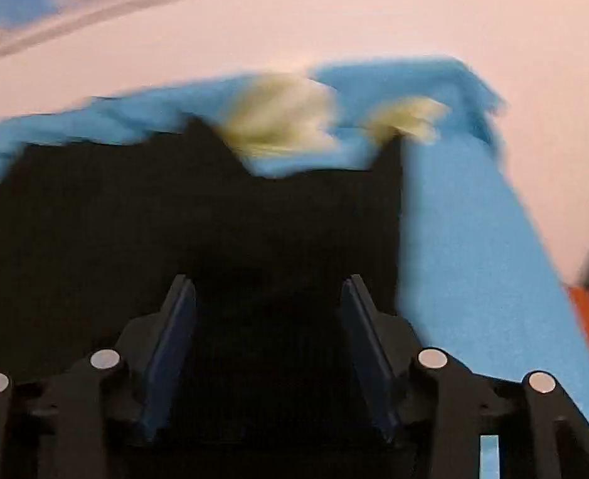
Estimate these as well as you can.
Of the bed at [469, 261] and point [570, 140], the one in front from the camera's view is the bed at [469, 261].
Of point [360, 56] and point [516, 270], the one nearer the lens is point [516, 270].
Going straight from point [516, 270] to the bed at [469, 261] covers 3 cm.
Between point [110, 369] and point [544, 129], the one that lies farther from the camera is point [544, 129].
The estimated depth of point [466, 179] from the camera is 27 cm.
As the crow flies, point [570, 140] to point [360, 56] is 32 cm.
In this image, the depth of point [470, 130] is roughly 35 cm.
